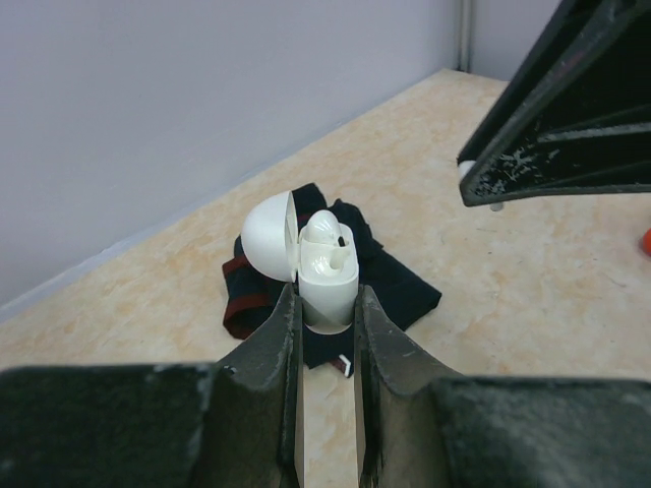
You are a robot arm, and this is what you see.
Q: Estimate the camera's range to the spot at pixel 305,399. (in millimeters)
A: Depth: 93mm.
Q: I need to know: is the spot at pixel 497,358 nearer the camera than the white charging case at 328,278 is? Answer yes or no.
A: no
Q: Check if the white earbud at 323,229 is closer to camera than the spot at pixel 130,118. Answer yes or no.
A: yes
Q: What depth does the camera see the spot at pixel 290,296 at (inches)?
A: I'd say 5.1in.
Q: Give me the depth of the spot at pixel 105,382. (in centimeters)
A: Roughly 3.4cm.
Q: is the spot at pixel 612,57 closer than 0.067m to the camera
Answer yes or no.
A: no
